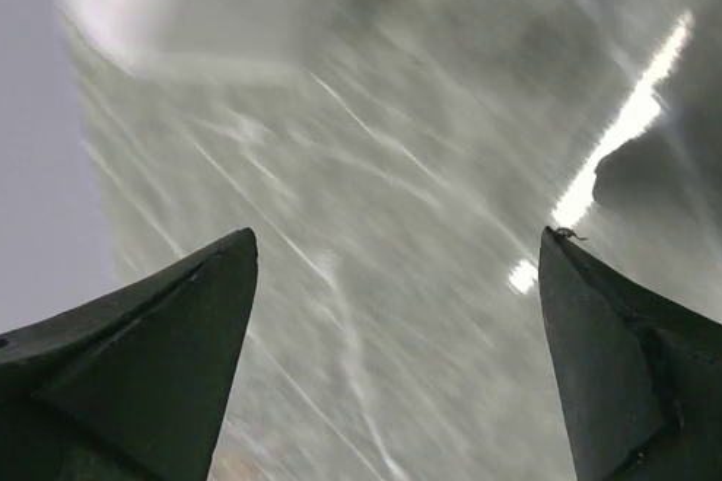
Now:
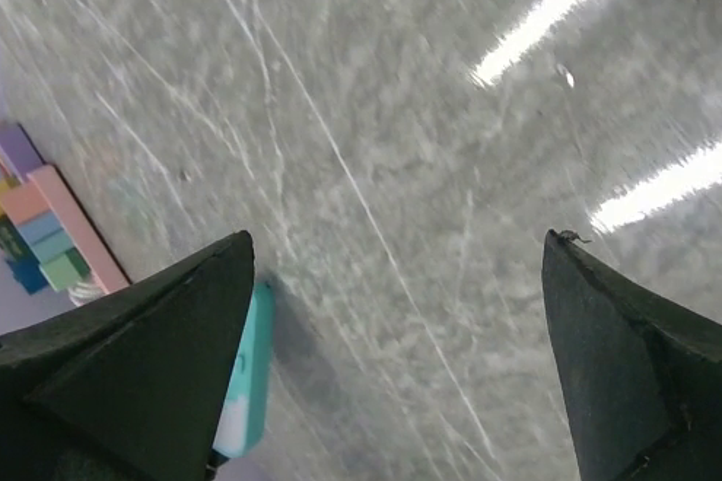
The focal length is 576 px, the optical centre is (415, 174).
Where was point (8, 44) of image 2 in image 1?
hidden
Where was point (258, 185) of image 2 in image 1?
out of view
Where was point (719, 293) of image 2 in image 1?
out of view
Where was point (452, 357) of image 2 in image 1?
out of view
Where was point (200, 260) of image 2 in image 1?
on the gripper
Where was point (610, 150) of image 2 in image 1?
out of view
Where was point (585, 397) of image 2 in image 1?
on the gripper
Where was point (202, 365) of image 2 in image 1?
on the gripper
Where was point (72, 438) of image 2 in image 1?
on the gripper
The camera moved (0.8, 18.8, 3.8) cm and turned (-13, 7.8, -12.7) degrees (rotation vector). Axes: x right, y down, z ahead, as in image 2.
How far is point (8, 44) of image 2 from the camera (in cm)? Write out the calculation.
Same point in image 1: hidden, so can't triangulate
Estimated depth: about 60.0 cm
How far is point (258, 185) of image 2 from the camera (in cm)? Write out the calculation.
Same point in image 1: out of view, so can't triangulate
Estimated depth: about 41.0 cm
